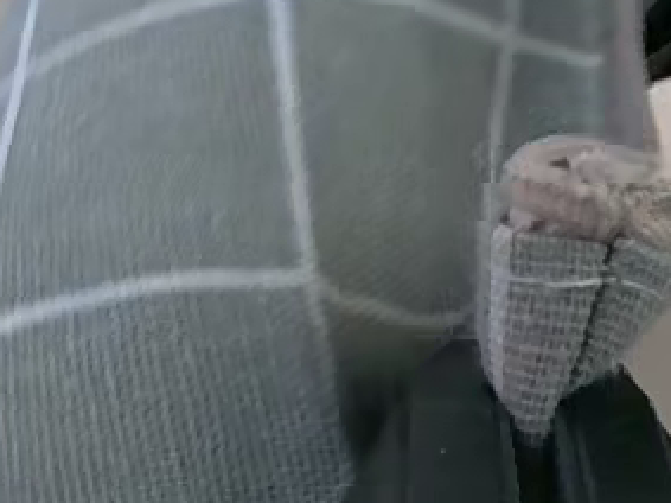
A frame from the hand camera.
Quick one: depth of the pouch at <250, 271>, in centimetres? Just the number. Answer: 9.8
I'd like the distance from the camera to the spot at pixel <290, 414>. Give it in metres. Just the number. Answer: 0.087
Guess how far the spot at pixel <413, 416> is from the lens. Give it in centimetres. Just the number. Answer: 7.1
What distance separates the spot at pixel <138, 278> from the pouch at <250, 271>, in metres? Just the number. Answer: 0.011
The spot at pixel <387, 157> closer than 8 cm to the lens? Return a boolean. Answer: False
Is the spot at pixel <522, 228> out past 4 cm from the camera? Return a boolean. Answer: True
